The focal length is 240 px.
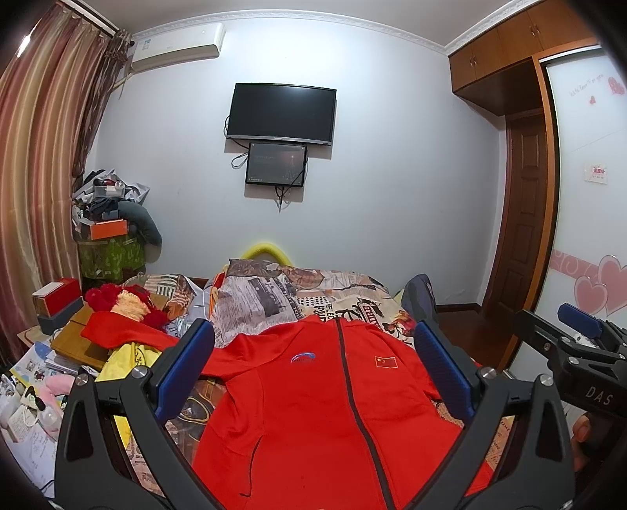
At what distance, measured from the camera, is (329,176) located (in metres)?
1.653

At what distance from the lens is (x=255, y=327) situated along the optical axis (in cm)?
76.2

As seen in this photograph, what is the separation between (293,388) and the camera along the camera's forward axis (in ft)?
1.474

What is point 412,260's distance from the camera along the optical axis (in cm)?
187.9

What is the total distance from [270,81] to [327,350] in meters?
1.767

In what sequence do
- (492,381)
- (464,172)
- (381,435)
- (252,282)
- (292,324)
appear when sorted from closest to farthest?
(492,381)
(381,435)
(292,324)
(252,282)
(464,172)

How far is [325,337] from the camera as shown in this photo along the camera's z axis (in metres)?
0.630

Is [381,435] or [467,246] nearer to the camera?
[381,435]

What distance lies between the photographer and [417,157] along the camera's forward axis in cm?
167.4

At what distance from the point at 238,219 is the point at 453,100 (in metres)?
2.120

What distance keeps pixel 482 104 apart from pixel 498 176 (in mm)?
725

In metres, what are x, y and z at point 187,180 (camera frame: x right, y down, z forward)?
(-0.936, -0.539, 1.547)

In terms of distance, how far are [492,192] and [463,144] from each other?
0.562 meters

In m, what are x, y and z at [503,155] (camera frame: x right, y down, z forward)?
(1.850, -0.953, 1.671)

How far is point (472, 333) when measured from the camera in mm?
1644

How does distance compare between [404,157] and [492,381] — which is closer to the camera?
[492,381]

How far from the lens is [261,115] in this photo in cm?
142.8

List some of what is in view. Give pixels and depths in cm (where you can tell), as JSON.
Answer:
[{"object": "large red zip jacket", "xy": [325, 396], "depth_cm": 42.6}, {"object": "cluttered side table", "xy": [71, 344]}]
